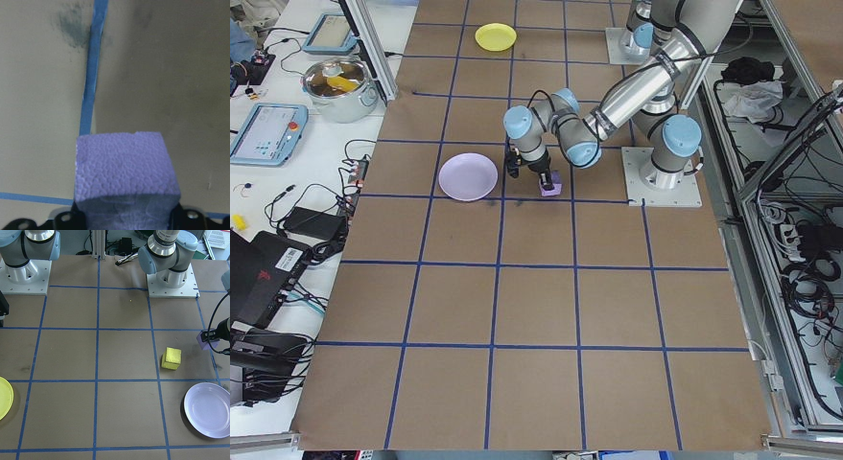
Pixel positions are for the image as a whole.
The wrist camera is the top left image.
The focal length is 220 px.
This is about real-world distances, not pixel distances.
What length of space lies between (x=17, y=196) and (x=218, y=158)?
21.7 cm

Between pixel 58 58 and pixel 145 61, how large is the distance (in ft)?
0.227

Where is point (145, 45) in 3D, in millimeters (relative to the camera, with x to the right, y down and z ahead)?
(24, -54, 173)

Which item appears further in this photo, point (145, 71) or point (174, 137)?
point (174, 137)

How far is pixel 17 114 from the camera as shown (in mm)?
196

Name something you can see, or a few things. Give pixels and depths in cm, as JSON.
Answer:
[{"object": "purple block", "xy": [124, 177], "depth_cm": 11.8}]

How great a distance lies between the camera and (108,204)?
113 millimetres

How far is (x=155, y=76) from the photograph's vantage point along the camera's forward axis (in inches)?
7.27

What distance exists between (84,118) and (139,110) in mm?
50

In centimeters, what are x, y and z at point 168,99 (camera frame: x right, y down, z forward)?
(4.6, -1.4, 19.5)

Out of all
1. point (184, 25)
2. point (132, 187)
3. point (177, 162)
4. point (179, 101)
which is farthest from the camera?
point (177, 162)

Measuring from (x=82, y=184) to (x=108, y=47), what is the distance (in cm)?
10.6

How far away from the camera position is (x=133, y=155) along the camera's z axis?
12.8cm

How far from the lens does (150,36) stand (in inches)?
6.67

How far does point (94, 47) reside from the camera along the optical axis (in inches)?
6.75

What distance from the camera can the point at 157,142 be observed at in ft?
0.447

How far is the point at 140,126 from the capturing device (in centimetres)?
20.7

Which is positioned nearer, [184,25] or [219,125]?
[184,25]
